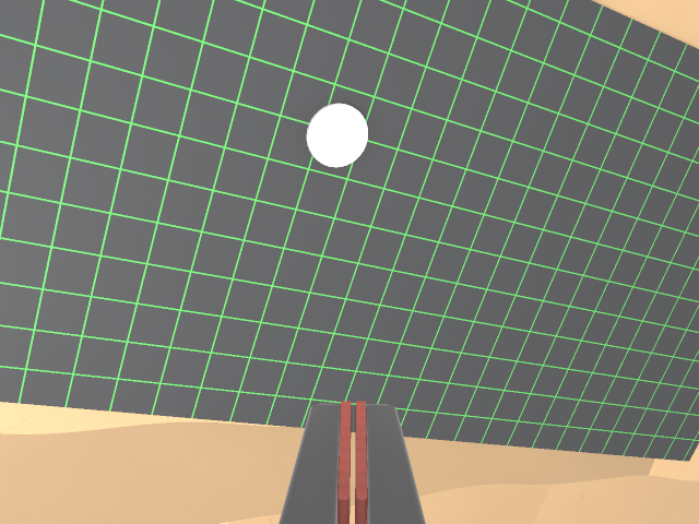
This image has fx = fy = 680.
1. How far off is the coin at (336, 134) from whoever took this picture?
263 millimetres
2. camera to the surface at (592, 250) distance pls
331 millimetres
3. Give me the range from the camera to the surface at (50, 461).
279 millimetres
